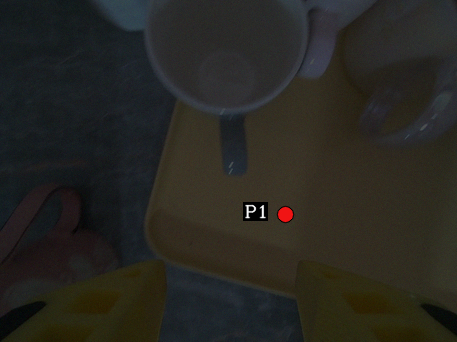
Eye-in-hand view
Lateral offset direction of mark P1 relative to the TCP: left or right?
Right, that's it.

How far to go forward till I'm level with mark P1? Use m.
Close to 0.131 m.

